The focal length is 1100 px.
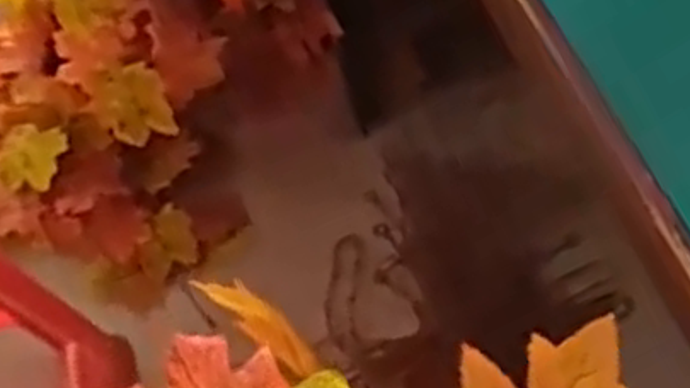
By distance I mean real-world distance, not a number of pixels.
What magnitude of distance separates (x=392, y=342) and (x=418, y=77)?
329 millimetres

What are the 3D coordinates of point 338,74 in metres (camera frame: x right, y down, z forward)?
(-0.008, -0.144, 1.325)

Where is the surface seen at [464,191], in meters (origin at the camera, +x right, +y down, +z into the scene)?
(0.134, -0.003, 1.233)

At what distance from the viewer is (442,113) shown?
1265 mm

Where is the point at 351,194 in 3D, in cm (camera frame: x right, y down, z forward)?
(0.9, 0.1, 128.6)

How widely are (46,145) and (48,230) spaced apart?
99 mm

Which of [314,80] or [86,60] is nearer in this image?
[86,60]

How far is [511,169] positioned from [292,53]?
0.316 m

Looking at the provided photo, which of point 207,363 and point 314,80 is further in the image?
point 314,80

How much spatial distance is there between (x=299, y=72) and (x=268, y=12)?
0.098 m

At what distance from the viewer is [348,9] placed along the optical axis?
1.223 meters

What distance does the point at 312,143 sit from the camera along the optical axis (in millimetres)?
1345

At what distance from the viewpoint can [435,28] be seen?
1270 millimetres

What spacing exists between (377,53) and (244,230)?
0.257 meters

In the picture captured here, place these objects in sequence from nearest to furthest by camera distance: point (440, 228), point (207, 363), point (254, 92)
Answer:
point (207, 363), point (440, 228), point (254, 92)

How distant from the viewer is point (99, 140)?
4.212 feet

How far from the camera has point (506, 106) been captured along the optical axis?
1.234 m

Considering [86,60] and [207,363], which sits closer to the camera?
[207,363]

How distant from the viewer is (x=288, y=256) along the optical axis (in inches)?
50.76

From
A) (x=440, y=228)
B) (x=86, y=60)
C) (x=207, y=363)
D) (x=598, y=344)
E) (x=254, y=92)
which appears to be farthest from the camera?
(x=254, y=92)

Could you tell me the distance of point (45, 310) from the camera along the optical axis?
1.006 meters

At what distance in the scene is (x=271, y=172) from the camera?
1346mm

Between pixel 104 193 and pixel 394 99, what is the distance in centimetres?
35.3
